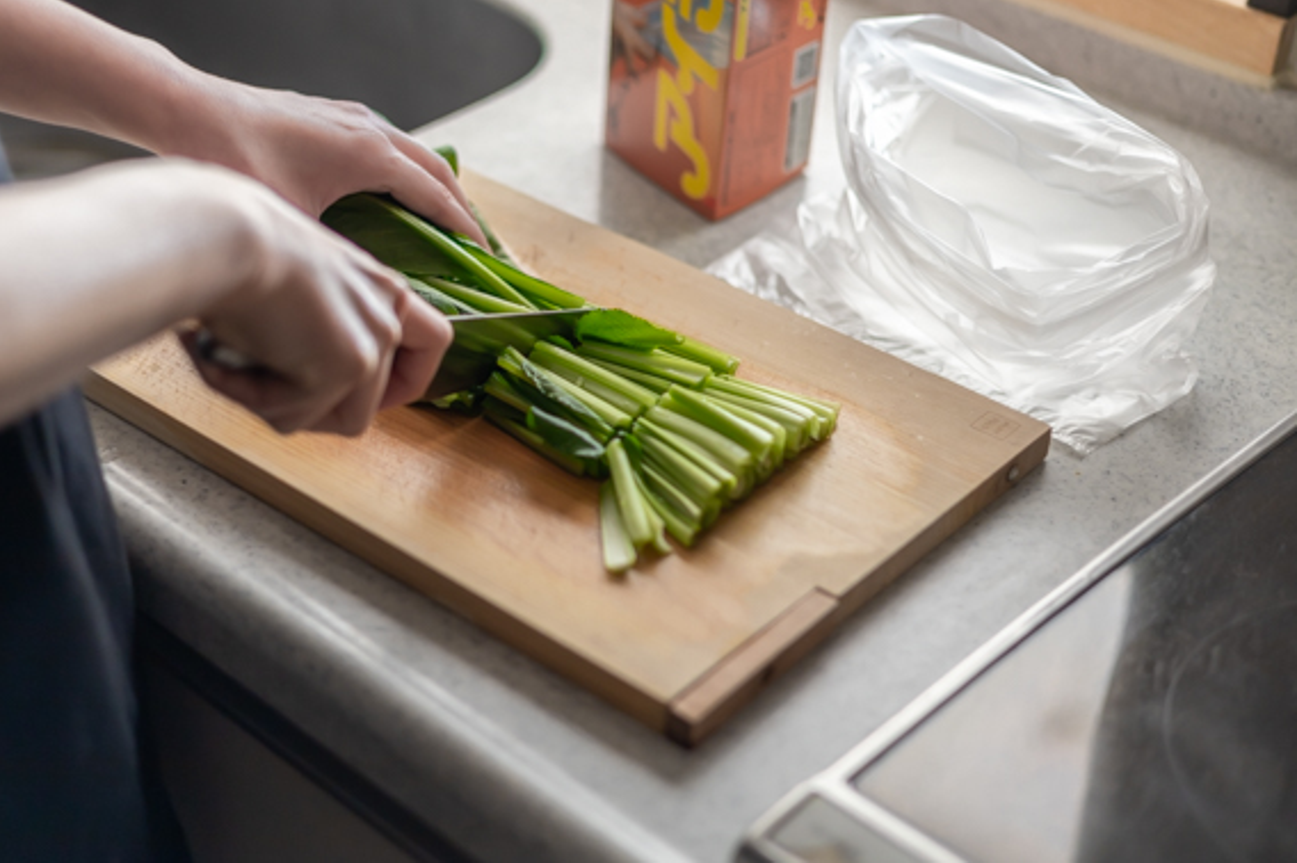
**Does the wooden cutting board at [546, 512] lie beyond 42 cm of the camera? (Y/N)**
Y

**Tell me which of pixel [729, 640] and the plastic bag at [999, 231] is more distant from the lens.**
The plastic bag at [999, 231]

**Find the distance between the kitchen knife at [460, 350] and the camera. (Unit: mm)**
848 mm

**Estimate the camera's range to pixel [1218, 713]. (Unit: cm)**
74.2 cm

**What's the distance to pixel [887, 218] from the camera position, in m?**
0.926 m

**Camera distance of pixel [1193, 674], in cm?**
75.4 cm

